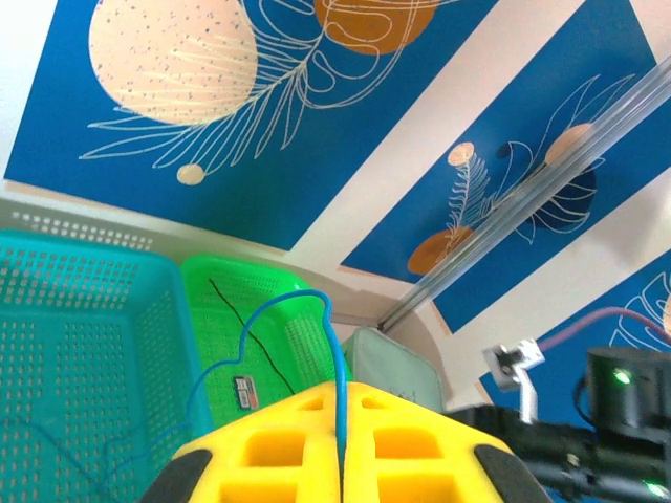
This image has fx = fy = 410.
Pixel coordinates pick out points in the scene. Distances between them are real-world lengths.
- spatial distance the spot at pixel (593, 238) to the spot at pixel (293, 220): 22.0 inches
- camera proximity the spot at pixel (331, 237) vs the spot at pixel (156, 15): the spot at pixel (156, 15)
- the spot at pixel (607, 369)/the spot at pixel (293, 220) farther from lens: the spot at pixel (293, 220)
- real distance the spot at pixel (634, 284) to the spot at pixel (393, 59): 22.1 inches
- the spot at pixel (393, 59)-the spot at pixel (593, 238) closer to camera: the spot at pixel (393, 59)
